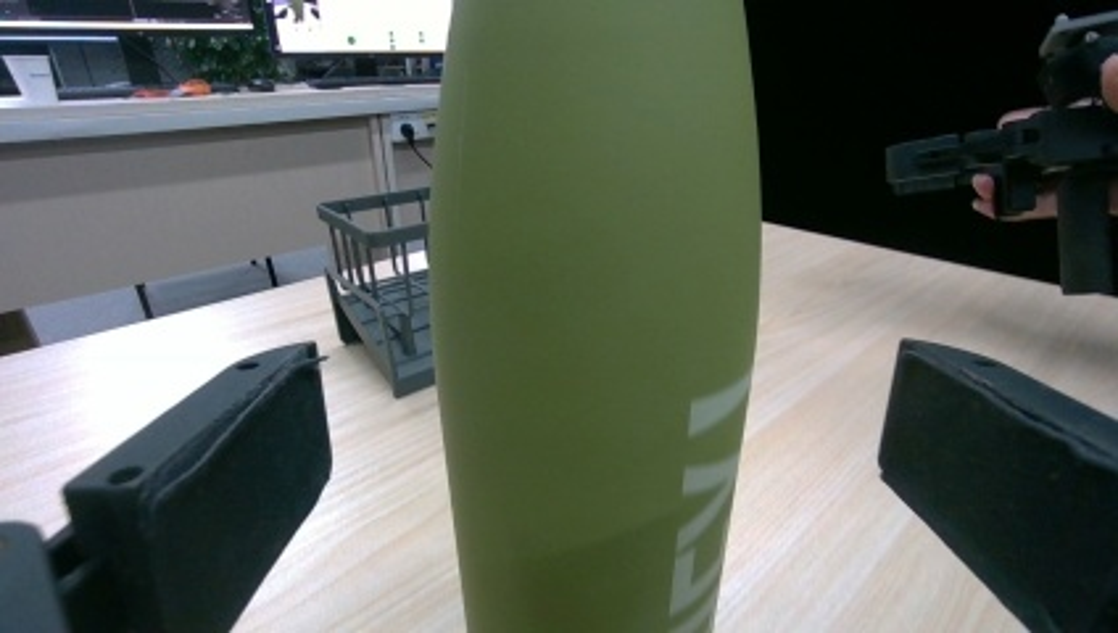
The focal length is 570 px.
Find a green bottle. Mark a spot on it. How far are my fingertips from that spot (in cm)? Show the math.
Where the fingertips would meet: pixel (607, 354), depth ≈ 11.4 cm
Green bottle: pixel (594, 191), depth ≈ 8.6 cm
Ahead = object depth - fingertip depth = 8.6 - 11.4 = -2.8 cm
Right of the fingertips ≈ -0.4 cm
Down from the fingertips ≈ -2.6 cm
Total distance = √(ahead² + right² + down²) = √((-2.8)² + (-0.4)² + (-2.6)²) = 3.8 cm
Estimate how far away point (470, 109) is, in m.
0.091
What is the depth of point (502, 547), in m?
0.118
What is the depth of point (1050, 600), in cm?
6.6
